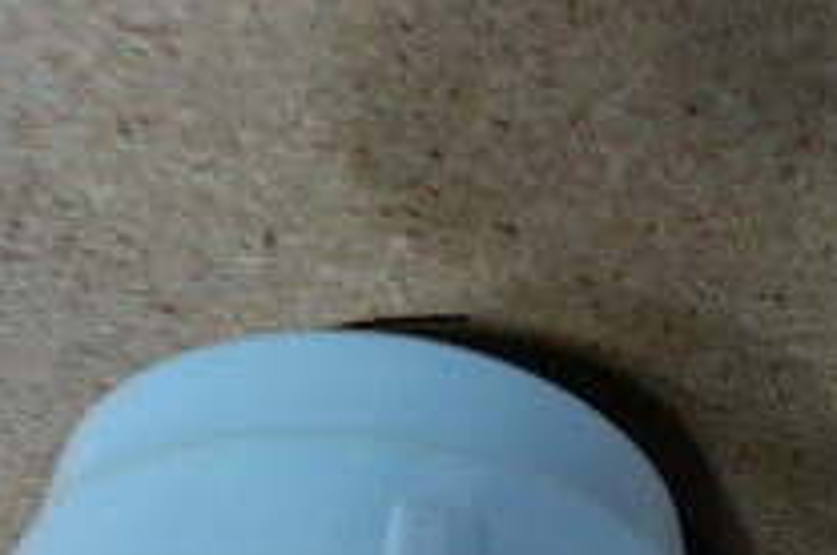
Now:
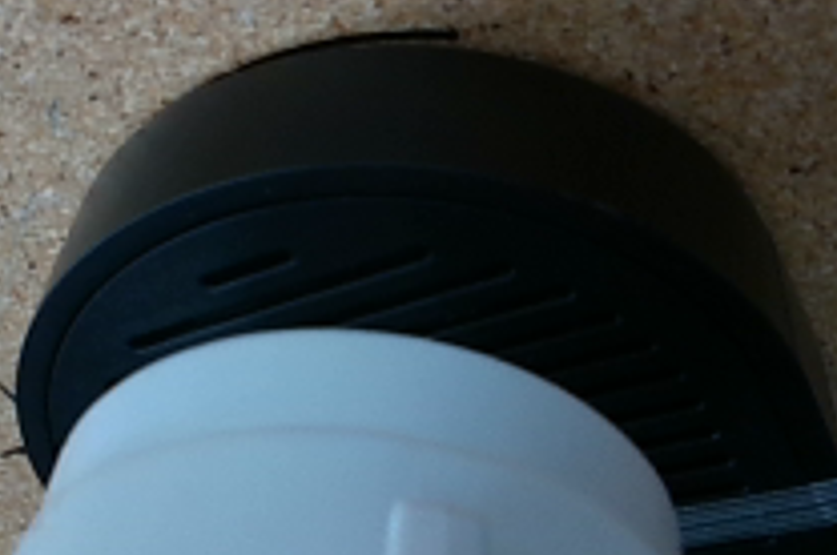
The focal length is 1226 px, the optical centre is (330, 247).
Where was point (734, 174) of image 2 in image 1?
[676, 413]
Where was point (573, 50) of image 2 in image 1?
[553, 328]
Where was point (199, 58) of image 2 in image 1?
hidden
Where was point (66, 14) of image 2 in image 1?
[166, 305]
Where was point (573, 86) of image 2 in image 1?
[555, 359]
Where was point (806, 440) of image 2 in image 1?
out of view
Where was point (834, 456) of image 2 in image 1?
out of view
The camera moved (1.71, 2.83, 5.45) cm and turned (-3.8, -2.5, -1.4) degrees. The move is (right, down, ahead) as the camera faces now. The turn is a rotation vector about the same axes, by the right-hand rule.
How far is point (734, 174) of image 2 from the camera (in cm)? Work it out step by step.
Same point in image 1: (676, 413)
Lens distortion: small
Without the rotation = (676, 413) rotated by (3.8, 2.5, 1.4) degrees = (729, 342)
Shift in y = 342 - 174 = 168 px
Pixels from centre = 342 - 247 = 95 px
Depth = (focal length · move down - pixels from centre · move ahead) / shift = (1226 · 2.83 - 95 · 5.45) / 168 = (3469.58 - 517.75) / 168 = 2951.83 / 168 = 17.6 cm
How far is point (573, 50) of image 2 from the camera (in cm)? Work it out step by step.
Same point in image 1: (553, 328)
Lens distortion: small
Without the rotation = (553, 328) rotated by (3.8, 2.5, 1.4) degrees = (607, 253)
Shift in y = 253 - 50 = 203 px
Pixels from centre = 253 - 247 = 6 px
Depth = (focal length · move down - pixels from centre · move ahead) / shift = (1226 · 2.83 - 6 · 5.45) / 203 = (3469.58 - 32.7) / 203 = 3436.88 / 203 = 16.9 cm
